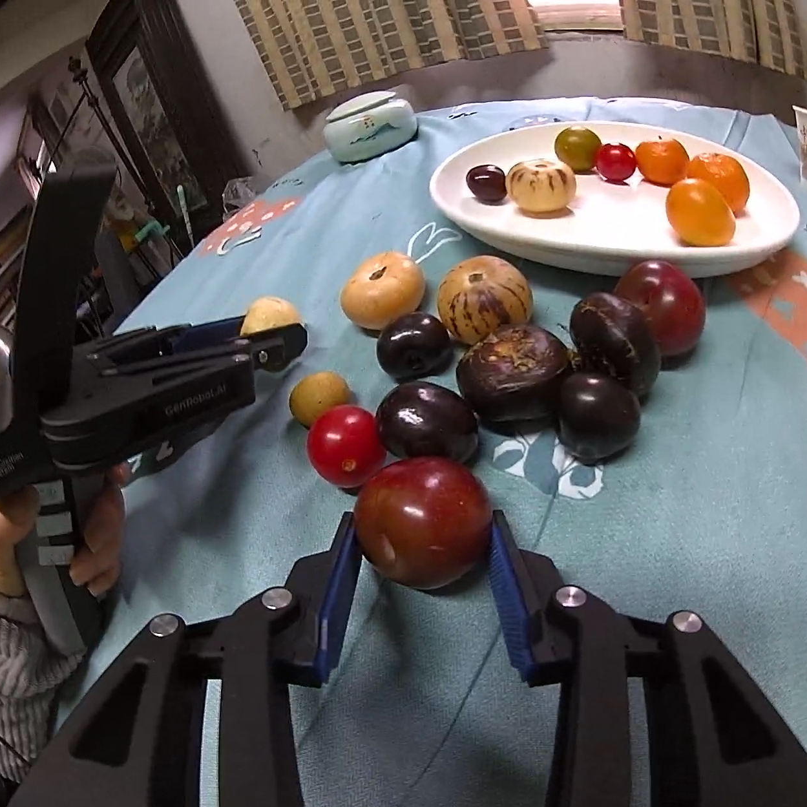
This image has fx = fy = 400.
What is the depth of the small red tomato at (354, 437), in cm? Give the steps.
True span ~ 3.0 cm
Edge pixels: (318, 474), (375, 417)
Span in pixels = sqrt((375 - 318)**2 + (474 - 417)**2) = 81 px
Distance = focal length * true span / span in pixels = 400 * 3.0 / 81 = 14.8 cm
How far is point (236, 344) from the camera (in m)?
0.15
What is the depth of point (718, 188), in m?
0.17
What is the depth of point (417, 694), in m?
0.10
